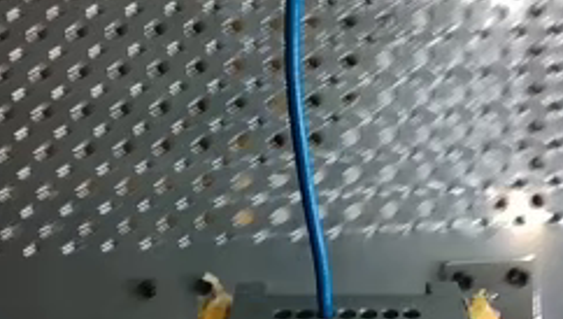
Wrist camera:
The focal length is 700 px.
The photo places the spot at pixel <108, 138> at a depth of 37.8 cm.
The estimated depth of the spot at pixel <333, 98> from the camera is 37.6 cm.
From the viewpoint of this photo, the spot at pixel <457, 64> is 37.5 cm away.
The range from the camera to the spot at pixel <305, 84> is 37.6 cm.
Going straight from the spot at pixel <257, 203> to the spot at pixel <457, 64> covers 13.0 cm.
